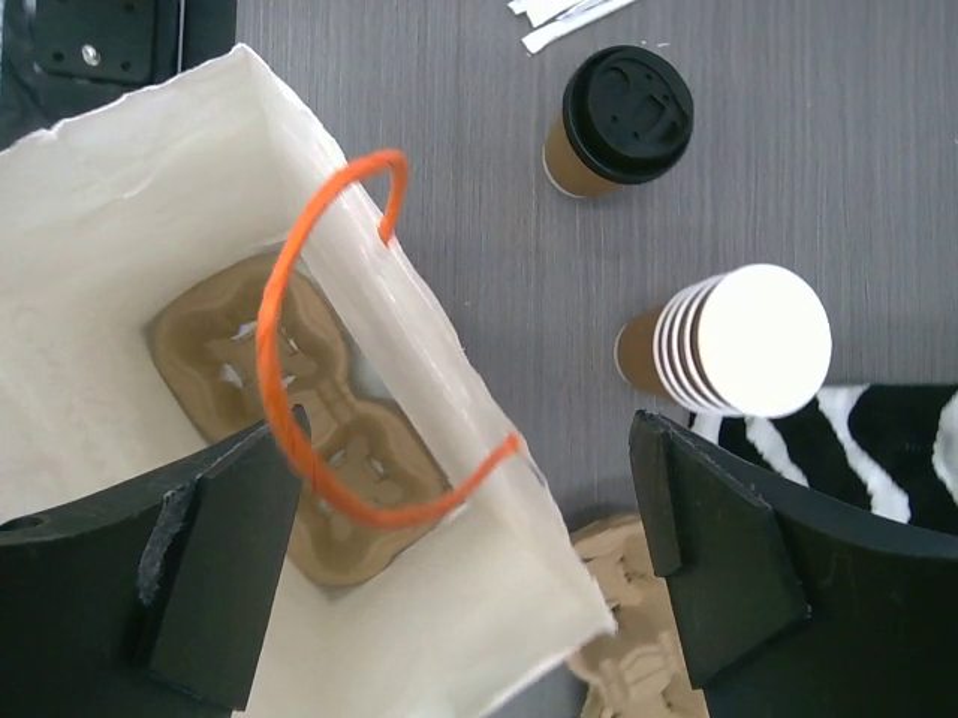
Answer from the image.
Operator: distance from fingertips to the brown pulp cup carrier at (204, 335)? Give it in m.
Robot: The brown pulp cup carrier at (204, 335) is 0.293 m away.
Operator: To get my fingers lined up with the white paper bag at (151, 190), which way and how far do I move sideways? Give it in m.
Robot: 0.113 m left.
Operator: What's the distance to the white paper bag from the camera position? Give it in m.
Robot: The camera is 0.203 m from the white paper bag.
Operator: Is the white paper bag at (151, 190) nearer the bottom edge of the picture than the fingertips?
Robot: No.
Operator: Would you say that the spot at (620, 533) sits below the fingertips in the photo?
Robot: Yes.
